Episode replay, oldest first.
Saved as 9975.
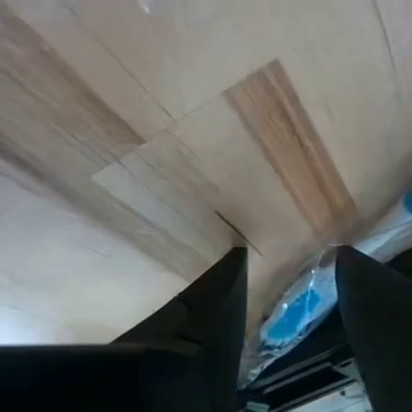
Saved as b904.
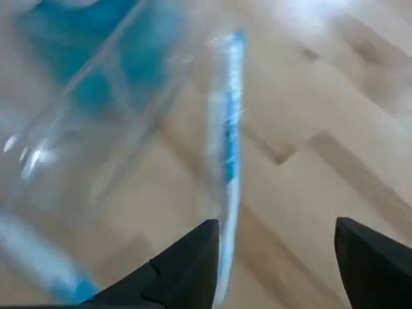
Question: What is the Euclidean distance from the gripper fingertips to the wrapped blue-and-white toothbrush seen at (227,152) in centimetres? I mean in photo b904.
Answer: Roughly 10.5 centimeters.

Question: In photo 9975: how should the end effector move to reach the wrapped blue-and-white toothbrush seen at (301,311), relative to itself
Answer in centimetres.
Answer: Right by 0.3 centimeters; down by 2.4 centimeters; forward by 1.1 centimeters.

